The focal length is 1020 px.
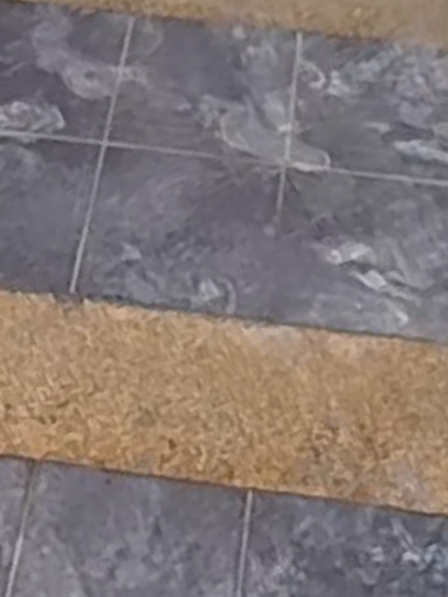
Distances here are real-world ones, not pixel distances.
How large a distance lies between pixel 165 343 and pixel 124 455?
18.5 centimetres

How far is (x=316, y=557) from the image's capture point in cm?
134.5

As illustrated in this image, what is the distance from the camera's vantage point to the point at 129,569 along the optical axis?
4.382ft

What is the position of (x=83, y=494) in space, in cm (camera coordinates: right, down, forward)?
(-19.4, 27.0, 137.7)

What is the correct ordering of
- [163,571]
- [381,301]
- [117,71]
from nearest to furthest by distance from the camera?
[163,571], [381,301], [117,71]

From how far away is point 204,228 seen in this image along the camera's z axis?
1606 millimetres

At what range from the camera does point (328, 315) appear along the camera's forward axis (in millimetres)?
1526

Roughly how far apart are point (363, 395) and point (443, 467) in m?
0.150

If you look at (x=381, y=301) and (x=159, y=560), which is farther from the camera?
(x=381, y=301)

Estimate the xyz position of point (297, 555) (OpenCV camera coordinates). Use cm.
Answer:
(9.8, 34.3, 134.3)

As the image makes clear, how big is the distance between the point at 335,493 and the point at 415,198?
1.680 feet

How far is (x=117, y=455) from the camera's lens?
4.615 ft

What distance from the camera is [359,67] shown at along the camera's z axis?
70.61 inches

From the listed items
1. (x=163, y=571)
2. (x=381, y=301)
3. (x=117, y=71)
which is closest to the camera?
(x=163, y=571)

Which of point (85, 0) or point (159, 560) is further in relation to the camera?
point (85, 0)

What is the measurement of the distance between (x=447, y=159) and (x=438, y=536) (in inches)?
25.05

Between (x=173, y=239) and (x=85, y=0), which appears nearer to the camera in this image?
(x=173, y=239)

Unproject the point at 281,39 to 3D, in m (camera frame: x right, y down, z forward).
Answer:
(0.099, -0.452, 1.811)

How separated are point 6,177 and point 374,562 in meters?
0.830

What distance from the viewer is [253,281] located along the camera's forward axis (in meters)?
1.561

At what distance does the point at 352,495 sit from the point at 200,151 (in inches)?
24.40

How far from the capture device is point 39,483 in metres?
1.378

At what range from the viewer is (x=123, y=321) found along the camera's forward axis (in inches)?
59.64
